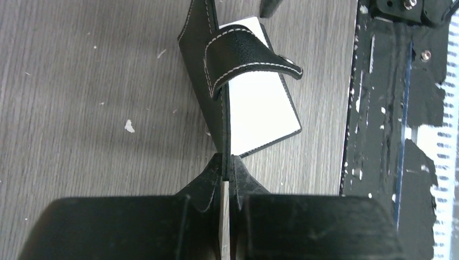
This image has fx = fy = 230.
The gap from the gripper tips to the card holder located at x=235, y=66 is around 70 mm.
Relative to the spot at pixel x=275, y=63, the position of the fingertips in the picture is lower.
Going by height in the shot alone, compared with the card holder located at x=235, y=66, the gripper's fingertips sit lower.
